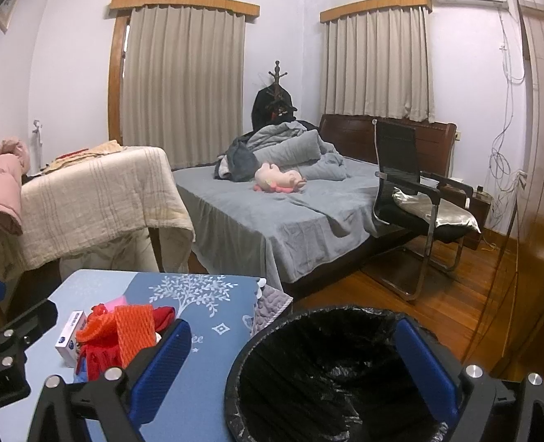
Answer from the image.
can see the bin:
yes
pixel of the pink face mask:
no pink face mask visible
